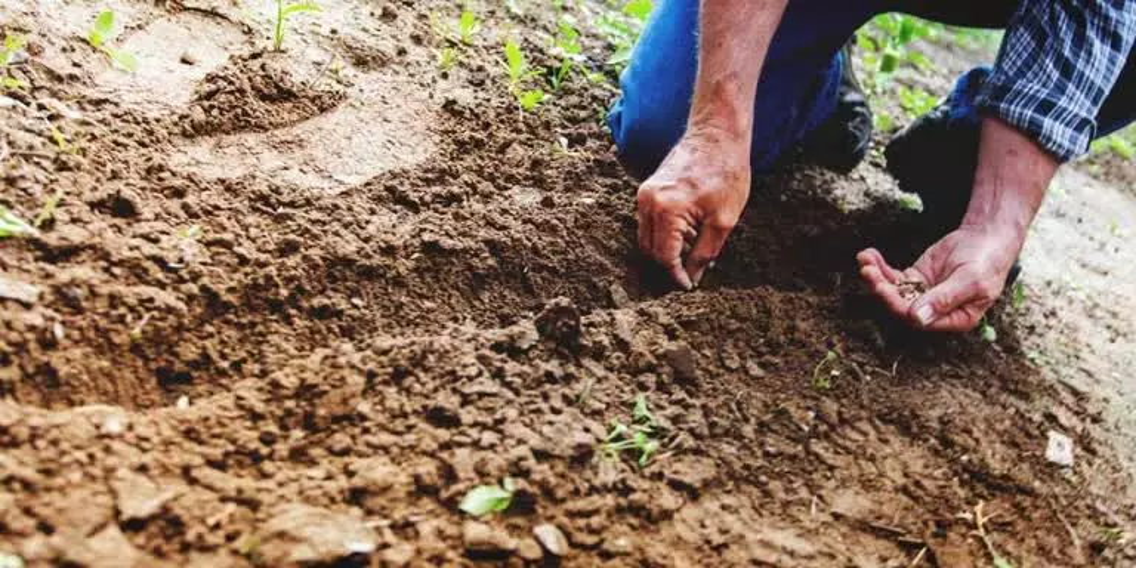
Which of the shirt cuff or the dark shoe seen at <843, 124> is the shorter distance from the camera?
1: the shirt cuff
2: the dark shoe
1
Calculate the distance from the weed sprout seen at <521, 77> to the dark shoe seen at <843, 124>.
1: 0.989m
2: 0.304m
3: 0.549m
2
